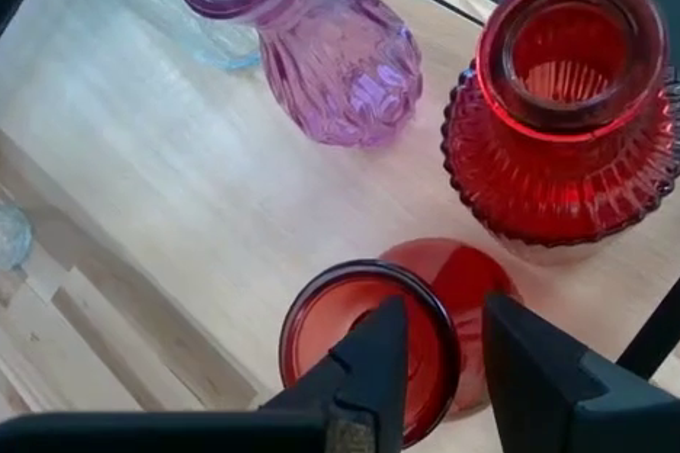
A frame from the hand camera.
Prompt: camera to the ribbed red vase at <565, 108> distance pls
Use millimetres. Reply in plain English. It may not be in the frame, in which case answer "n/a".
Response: Judging by eye, the ribbed red vase at <565, 108> is 76 mm from the camera.

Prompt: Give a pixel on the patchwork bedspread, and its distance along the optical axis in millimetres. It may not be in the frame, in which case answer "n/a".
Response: n/a

